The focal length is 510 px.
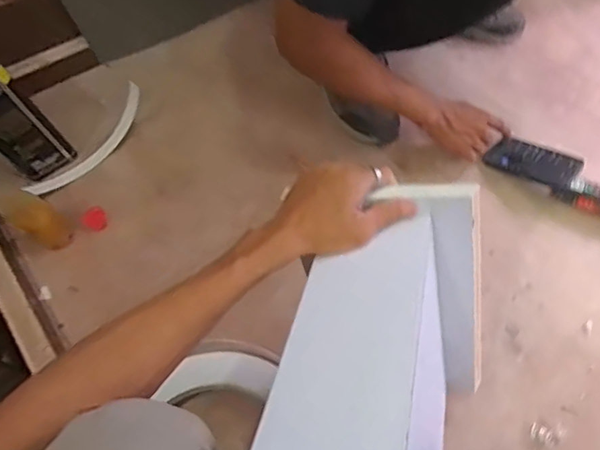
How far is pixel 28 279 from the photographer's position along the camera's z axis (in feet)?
3.112

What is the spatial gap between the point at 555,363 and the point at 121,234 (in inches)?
30.25

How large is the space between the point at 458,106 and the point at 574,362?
467 mm

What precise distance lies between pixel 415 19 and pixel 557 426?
2.067 ft

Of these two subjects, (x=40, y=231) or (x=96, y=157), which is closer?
(x=40, y=231)

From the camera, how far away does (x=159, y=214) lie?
100.6 centimetres

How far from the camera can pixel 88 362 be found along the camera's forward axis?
1.291 ft

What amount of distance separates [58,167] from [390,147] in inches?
24.24

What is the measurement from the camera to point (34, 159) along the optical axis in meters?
1.042

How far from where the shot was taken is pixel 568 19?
3.465ft

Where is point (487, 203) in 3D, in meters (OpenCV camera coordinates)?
(0.335, -0.039, 0.859)

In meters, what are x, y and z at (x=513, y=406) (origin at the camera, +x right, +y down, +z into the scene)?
(0.315, 0.268, 0.696)

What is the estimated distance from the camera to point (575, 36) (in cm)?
103.8

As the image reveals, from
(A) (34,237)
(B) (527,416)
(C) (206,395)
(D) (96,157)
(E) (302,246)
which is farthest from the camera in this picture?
(D) (96,157)

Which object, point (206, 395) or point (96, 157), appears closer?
point (206, 395)

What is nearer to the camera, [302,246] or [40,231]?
[302,246]

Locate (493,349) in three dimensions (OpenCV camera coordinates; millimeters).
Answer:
(301, 193, 740)

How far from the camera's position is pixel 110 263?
37.83 inches

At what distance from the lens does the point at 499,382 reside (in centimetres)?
71.5

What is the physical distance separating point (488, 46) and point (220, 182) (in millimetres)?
635

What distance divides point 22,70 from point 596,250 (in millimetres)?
1157

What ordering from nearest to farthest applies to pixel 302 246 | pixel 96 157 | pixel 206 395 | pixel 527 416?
1. pixel 302 246
2. pixel 527 416
3. pixel 206 395
4. pixel 96 157

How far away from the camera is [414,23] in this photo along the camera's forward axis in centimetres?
75.0
